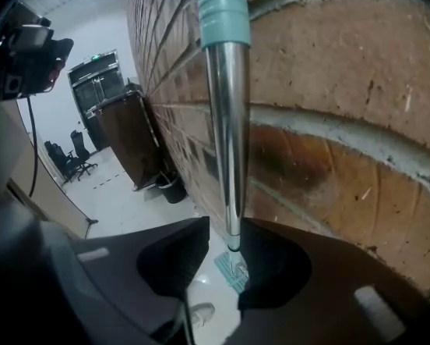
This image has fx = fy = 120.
**Question:** What depth would a depth sensor at the camera report for the dark cabinet at x=130, y=133 in cm? Leave out the unit.
**Answer:** 88.5

**Question:** Does the camera see pixel x=254, y=215 from a shorter distance than the black bin at x=172, y=188? Return a boolean.
**Answer:** true

**Question:** I'd like to know the distance between the dark cabinet at x=130, y=133 and the black bin at x=172, y=188. Use cm. Leave out the unit.
**Answer:** 62.3

